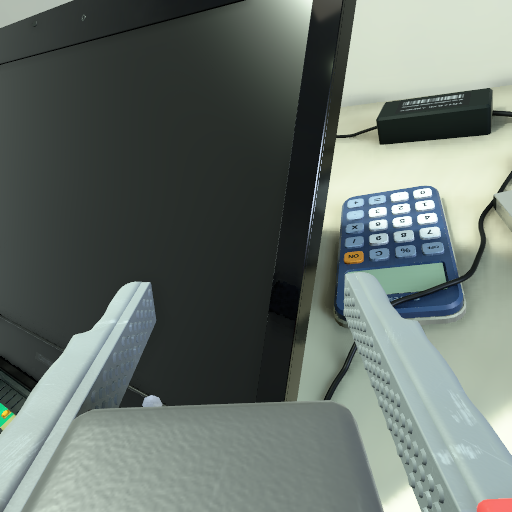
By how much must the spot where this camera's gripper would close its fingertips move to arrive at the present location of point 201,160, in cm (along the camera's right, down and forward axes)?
(-2.3, -6.1, 4.5)

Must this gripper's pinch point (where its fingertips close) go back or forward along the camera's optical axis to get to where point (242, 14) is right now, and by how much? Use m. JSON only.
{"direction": "forward", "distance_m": 0.032}

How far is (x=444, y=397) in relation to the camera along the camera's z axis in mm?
96

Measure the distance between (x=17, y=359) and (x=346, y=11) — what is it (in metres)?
0.30

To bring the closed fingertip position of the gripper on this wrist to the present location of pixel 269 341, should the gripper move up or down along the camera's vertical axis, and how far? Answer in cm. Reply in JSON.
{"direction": "down", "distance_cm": 2.0}

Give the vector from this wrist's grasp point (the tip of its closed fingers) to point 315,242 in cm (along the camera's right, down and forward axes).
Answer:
(2.7, -2.1, 1.1)

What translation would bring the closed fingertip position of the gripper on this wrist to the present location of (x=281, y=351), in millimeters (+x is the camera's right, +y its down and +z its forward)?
(13, 23, 12)

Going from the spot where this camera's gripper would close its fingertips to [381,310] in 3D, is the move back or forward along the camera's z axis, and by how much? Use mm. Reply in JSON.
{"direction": "back", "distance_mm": 34}

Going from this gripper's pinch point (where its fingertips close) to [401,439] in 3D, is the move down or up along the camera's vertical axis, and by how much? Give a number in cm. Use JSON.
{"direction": "down", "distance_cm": 2.5}

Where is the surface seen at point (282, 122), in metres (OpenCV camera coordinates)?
(0.011, -0.055, 0.185)

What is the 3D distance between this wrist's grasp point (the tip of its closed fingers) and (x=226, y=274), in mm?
35

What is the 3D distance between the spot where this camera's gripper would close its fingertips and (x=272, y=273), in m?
0.02

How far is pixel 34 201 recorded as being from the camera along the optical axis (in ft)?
1.03

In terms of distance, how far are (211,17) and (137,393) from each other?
0.19 m

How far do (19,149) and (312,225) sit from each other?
26.1 cm

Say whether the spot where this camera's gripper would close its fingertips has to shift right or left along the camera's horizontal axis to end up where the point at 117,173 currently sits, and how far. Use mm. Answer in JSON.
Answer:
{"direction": "left", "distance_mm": 76}

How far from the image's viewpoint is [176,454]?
0.04m

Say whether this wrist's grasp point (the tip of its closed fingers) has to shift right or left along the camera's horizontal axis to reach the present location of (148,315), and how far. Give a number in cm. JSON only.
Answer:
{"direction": "left", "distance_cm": 3.6}

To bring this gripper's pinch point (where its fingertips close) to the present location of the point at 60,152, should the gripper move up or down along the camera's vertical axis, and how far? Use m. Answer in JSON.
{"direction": "up", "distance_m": 0.084}

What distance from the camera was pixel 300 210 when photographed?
0.578ft
